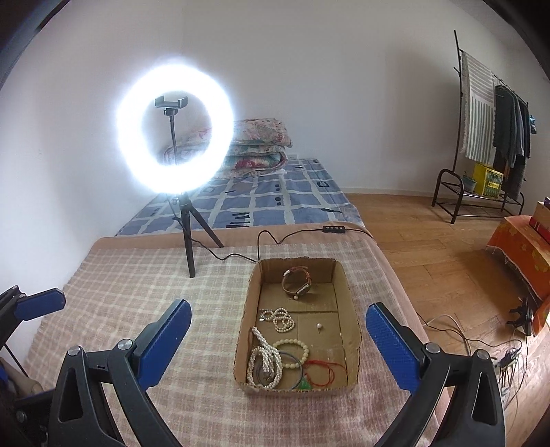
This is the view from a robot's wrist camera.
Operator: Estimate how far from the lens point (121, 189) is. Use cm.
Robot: 76
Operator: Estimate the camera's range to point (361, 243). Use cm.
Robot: 55
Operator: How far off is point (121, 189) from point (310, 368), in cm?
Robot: 100
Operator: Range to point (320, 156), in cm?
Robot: 158
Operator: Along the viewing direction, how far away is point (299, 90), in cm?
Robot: 129
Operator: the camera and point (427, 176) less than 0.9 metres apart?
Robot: no
